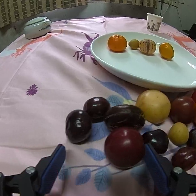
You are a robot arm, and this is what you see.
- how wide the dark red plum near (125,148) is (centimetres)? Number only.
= 3.6
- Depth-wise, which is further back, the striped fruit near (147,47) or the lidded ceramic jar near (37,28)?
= lidded ceramic jar
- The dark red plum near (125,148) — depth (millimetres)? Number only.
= 97
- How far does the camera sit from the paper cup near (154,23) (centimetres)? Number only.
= 38.6
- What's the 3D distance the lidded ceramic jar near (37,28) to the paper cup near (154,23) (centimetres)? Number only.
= 49.5
